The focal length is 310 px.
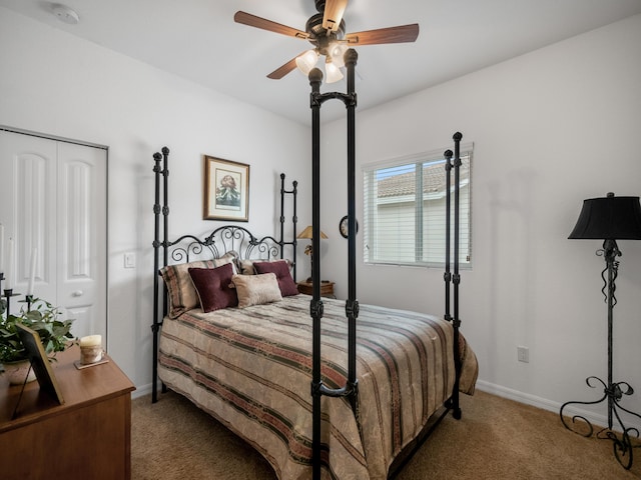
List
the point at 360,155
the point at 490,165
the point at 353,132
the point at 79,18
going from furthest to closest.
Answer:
1. the point at 360,155
2. the point at 490,165
3. the point at 79,18
4. the point at 353,132

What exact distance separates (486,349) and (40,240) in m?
3.66

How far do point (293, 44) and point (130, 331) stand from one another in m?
2.69

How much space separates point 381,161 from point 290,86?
4.11ft

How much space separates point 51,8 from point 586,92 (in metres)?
3.79

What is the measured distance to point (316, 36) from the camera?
6.03 feet

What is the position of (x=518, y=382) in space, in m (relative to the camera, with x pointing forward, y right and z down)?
(2.57, 1.66, 1.20)

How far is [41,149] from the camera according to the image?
221 cm

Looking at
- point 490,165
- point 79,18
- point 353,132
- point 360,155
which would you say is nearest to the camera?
point 353,132

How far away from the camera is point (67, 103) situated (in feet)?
7.45

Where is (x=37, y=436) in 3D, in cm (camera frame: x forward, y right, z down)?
(105, -96, 67)

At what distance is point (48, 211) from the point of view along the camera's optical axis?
2.22 meters

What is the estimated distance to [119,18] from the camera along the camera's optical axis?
6.99ft

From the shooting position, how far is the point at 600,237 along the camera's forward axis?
1.90 m

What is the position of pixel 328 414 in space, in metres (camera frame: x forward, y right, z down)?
(1.36, 0.03, 0.77)

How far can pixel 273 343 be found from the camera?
1723 millimetres

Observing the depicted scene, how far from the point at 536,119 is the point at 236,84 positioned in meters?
2.70

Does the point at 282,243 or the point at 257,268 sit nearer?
the point at 257,268

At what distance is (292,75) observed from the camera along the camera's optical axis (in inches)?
113

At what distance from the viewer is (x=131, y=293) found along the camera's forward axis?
8.45 ft

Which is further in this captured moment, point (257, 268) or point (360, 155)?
point (360, 155)

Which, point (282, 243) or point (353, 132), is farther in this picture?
point (282, 243)

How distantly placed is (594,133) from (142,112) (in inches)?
141
